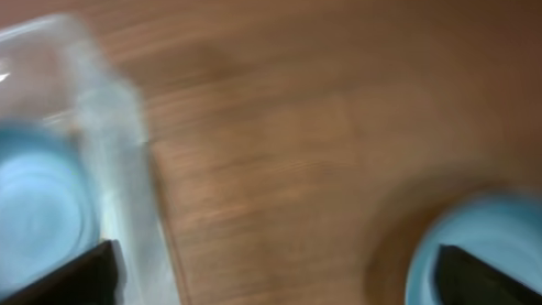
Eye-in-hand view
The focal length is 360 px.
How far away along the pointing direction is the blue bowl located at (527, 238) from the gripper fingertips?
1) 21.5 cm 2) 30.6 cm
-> 1
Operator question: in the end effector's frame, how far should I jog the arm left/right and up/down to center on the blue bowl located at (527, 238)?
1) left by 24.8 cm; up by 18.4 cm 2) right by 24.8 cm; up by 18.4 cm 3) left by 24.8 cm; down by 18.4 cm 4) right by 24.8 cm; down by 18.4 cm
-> 4
